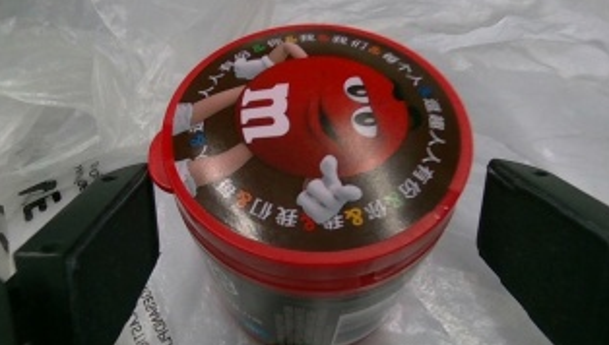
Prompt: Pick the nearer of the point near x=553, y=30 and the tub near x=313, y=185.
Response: The tub

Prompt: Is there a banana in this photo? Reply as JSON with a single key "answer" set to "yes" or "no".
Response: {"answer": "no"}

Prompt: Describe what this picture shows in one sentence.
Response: A round M&M's tub with a red-rimmed lid showing a red cartoon candy character sits on crinkled white plastic between two black gripper fingers.

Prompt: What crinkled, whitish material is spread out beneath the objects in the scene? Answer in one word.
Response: Plastic

